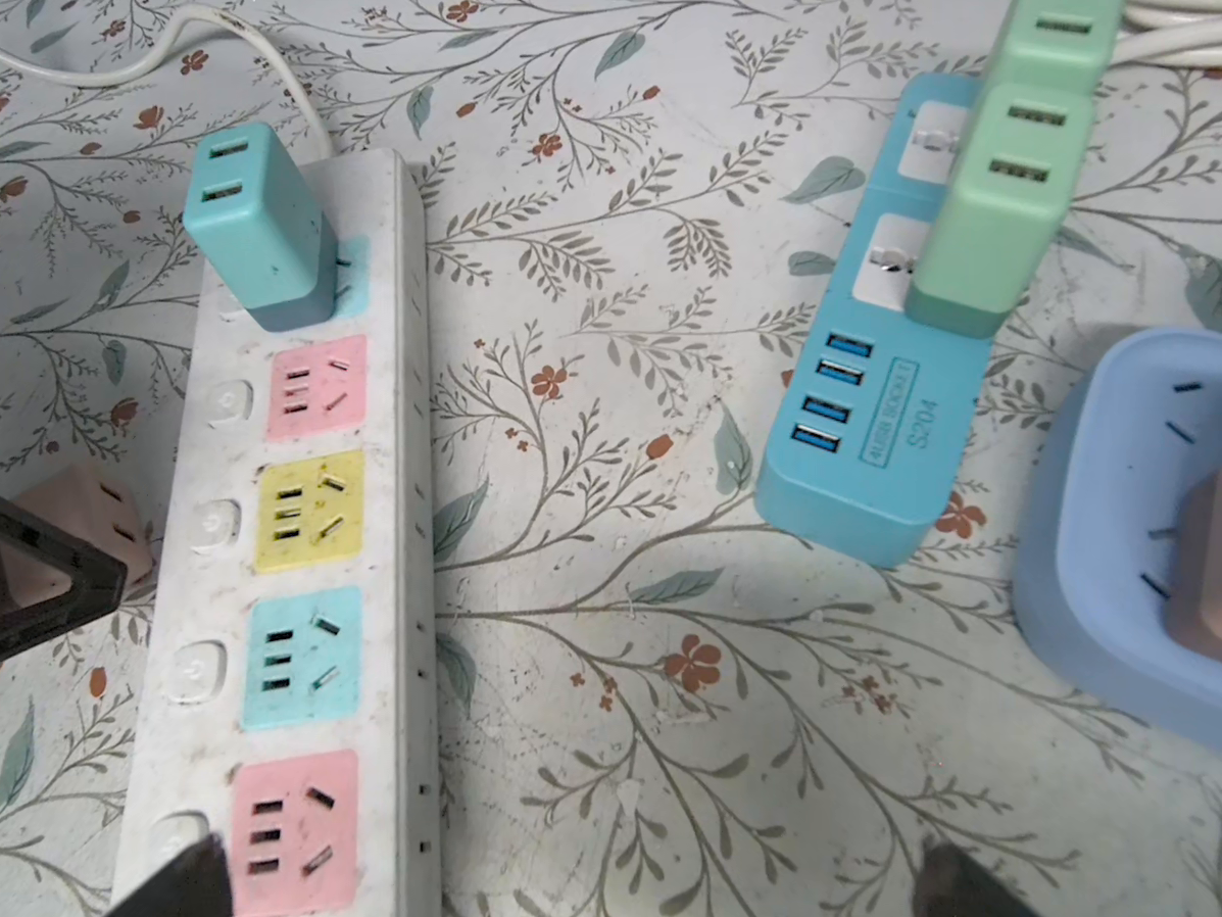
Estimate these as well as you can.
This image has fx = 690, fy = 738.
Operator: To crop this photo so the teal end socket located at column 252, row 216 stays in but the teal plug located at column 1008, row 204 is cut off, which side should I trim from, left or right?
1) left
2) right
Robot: 2
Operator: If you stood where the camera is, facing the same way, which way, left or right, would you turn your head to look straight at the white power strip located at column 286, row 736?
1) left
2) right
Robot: 1
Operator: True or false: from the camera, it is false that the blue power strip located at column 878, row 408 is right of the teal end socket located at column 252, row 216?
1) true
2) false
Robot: 2
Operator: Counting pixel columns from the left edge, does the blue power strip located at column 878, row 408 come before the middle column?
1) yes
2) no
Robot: 2
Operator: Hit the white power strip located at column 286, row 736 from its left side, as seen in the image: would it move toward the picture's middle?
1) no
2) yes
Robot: 2
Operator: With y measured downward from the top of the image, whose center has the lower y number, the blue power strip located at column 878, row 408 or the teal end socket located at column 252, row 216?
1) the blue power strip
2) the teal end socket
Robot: 2
